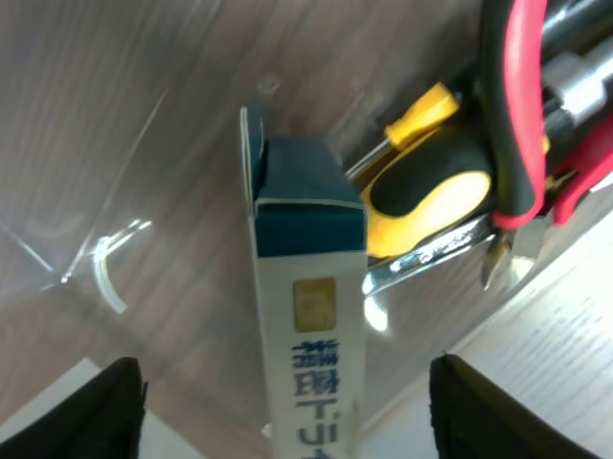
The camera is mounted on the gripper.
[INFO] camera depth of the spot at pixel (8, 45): 7.2 in
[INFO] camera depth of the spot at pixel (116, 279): 8.0 in
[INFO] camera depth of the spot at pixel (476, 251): 6.3 in
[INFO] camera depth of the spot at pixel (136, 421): 3.1 in
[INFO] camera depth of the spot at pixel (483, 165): 4.7 in
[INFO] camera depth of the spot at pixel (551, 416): 6.8 in
